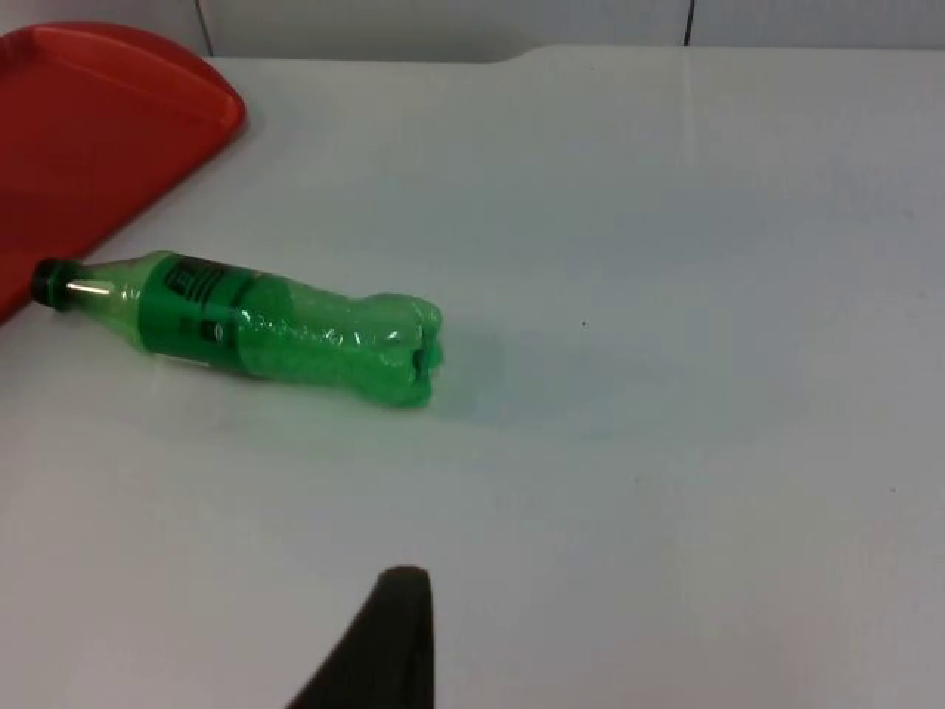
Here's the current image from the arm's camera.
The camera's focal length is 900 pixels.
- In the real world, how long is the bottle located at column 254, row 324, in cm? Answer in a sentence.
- From one end to the other, the bottle located at column 254, row 324 is roughly 23.7 cm.
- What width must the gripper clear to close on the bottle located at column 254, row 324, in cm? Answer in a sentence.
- The physical width of the bottle located at column 254, row 324 comes out to 5.5 cm.
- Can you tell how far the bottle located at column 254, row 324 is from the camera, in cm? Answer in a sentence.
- The depth of the bottle located at column 254, row 324 is 46.7 cm.
